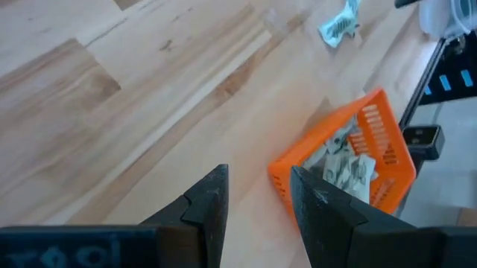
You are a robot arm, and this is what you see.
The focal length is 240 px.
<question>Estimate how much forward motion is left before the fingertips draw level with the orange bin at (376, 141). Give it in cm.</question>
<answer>16.2 centimetres</answer>
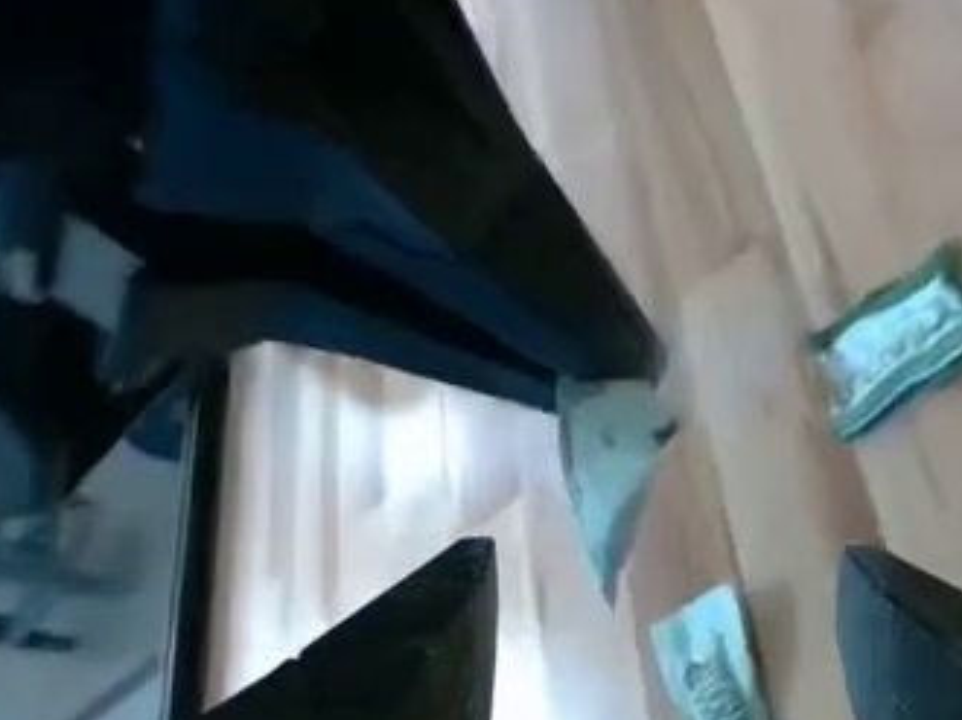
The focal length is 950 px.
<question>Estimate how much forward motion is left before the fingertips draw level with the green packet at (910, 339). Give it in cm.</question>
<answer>13.5 centimetres</answer>
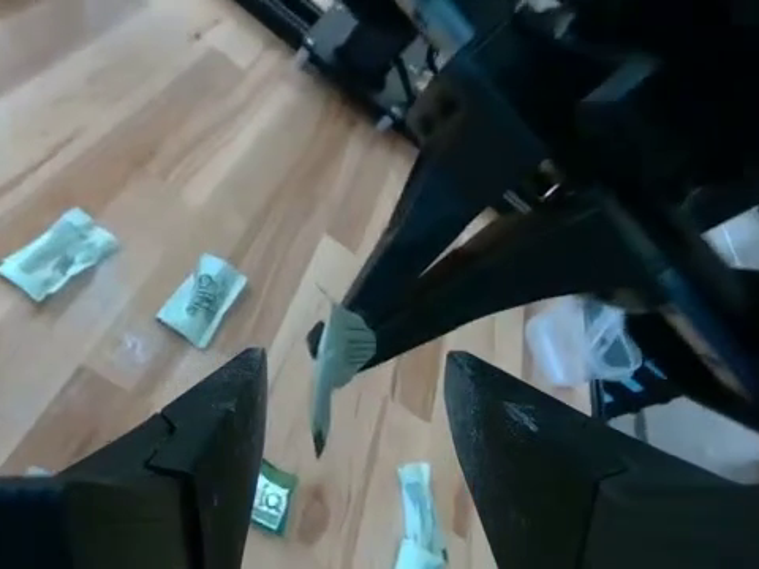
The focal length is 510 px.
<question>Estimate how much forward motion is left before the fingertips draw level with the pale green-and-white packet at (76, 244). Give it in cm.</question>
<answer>18.2 centimetres</answer>
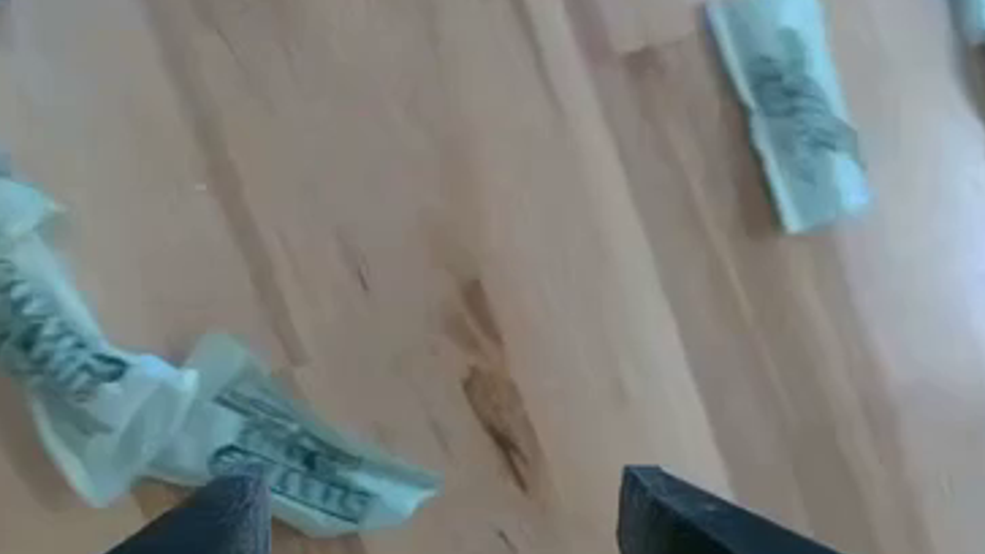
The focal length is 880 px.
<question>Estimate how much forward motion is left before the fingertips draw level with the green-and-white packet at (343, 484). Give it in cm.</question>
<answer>6.6 centimetres</answer>
